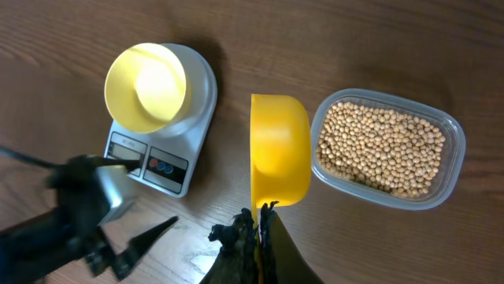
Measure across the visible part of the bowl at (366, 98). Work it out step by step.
Physical size ≈ 12.2 cm
Edges: (371, 201), (399, 98)
Size in pixels = √((399 - 371)² + (201 - 98)²) = 107 px
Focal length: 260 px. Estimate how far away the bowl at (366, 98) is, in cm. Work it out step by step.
Distance from the camera = focal length · physical size / size in pixels = 260 · 12.2 / 107 = 29.6 cm
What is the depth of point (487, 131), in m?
0.33
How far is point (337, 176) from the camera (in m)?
0.31
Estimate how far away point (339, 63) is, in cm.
36.9
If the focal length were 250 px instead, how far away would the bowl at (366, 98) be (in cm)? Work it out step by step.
Distance from the camera = focal length · physical size / size in pixels = 250 · 12.2 / 107 = 28.5 cm
